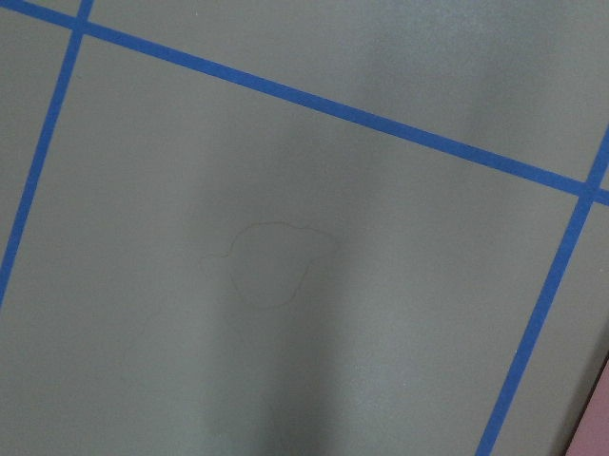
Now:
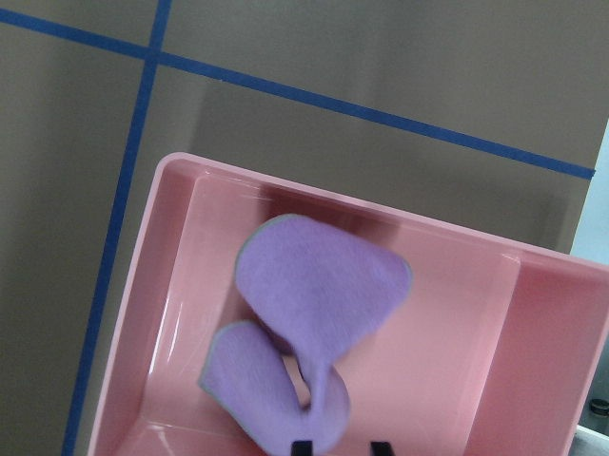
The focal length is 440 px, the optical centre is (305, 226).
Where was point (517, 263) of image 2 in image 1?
out of view
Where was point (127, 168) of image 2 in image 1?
[540, 315]
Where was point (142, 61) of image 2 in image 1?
[577, 197]
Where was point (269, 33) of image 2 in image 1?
out of view
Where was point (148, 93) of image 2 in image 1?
[579, 234]
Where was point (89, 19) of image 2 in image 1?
[525, 148]
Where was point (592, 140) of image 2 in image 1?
out of view
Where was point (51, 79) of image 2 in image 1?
[471, 210]
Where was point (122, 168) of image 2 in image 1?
[533, 315]
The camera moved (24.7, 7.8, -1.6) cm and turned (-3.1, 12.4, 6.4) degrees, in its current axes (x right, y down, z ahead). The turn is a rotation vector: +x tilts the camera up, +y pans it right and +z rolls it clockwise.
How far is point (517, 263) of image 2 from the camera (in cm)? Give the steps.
In image 1: out of view, so can't triangulate
Estimated depth ~ 39.9 cm
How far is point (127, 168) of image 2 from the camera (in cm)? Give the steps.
In image 1: (540, 315)
Lens distortion: small
With the camera's turn undone = (540, 315) rotated by (3.1, -12.4, -6.4) degrees = (434, 265)
Parallax in x = 434 - 127 = 307 px
Pixels from centre = 434 - 305 = 129 px
Depth = (focal length * move right - pixels from centre * move ahead) / parallax = (440 * 24.7 - 129 * (-1.6)) / 307 = (10868 - (-206.4)) / 307 = 11074.4 / 307 = 36.1 cm
